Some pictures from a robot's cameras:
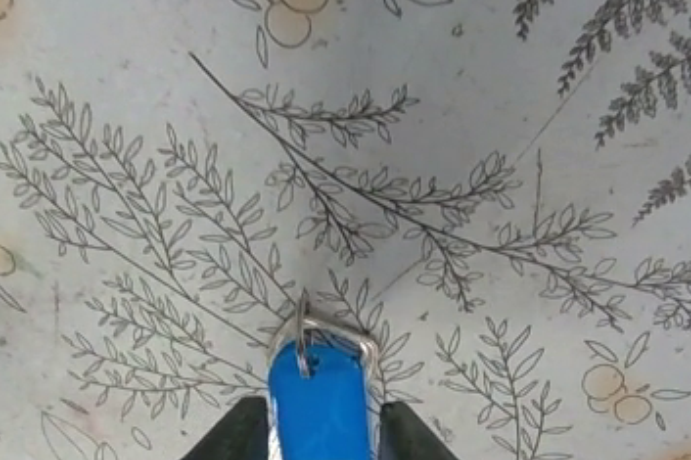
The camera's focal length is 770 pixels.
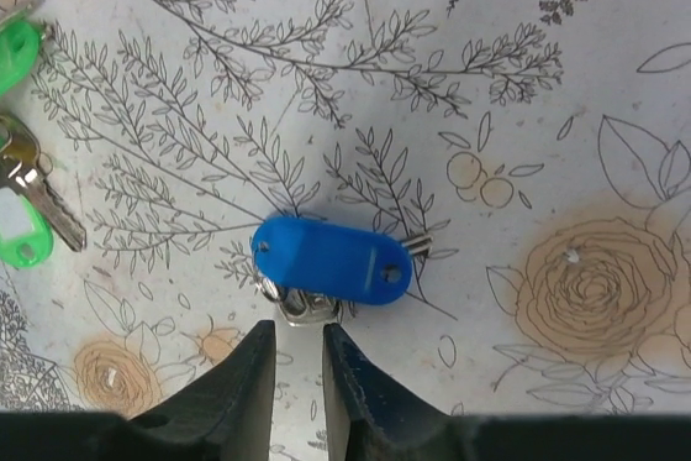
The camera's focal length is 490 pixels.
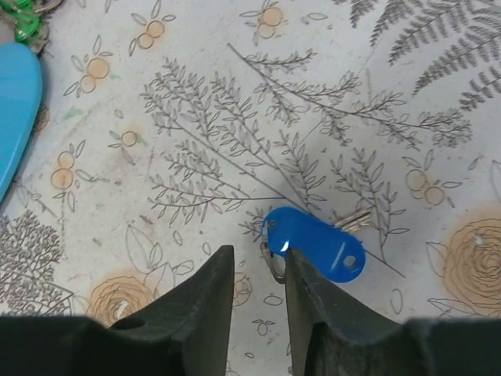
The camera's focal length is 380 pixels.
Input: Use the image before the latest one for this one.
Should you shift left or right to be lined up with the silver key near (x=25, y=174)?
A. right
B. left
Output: B.
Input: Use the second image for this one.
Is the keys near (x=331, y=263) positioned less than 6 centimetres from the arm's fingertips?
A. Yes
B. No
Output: A.
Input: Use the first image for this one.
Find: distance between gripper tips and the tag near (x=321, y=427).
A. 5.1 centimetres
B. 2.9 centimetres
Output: B.
